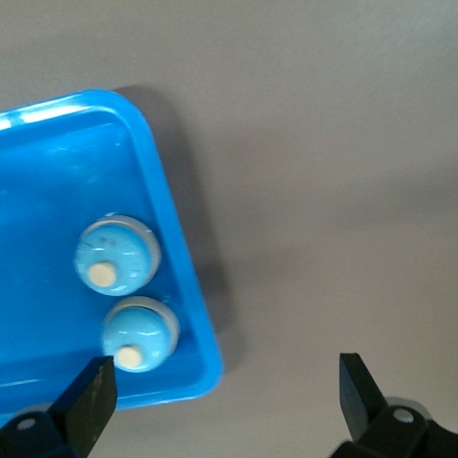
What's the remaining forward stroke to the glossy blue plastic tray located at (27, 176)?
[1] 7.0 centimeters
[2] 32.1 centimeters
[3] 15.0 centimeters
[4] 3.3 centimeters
3
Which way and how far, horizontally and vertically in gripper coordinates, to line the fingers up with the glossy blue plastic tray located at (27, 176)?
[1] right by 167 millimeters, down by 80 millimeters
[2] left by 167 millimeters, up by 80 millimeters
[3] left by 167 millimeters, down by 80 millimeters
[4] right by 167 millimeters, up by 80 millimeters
2
